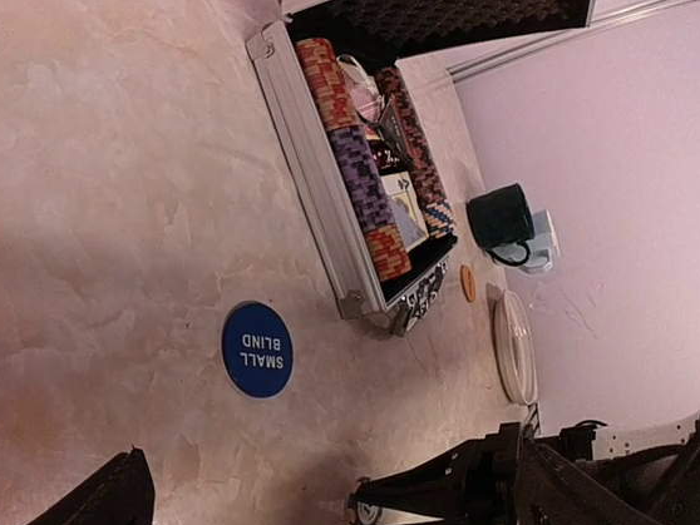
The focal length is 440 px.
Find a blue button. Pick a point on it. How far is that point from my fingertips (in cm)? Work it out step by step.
Where the fingertips would meet: at (331, 479), depth ~ 9.4 cm
Blue button: at (256, 340), depth ~ 22.0 cm
Forward = object depth - fingertip depth = 22.0 - 9.4 = 12.6 cm
Right of the fingertips ~ -3.6 cm
Down from the fingertips ~ -1.0 cm
Straight-line distance = sqrt(forward**2 + right**2 + down**2) = sqrt(12.6**2 + (-3.6)**2 + (-1.0)**2) = 13.1 cm
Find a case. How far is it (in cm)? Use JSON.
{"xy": [388, 11], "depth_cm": 31.8}
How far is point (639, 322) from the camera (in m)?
0.69
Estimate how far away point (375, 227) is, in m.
0.28
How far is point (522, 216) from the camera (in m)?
0.59
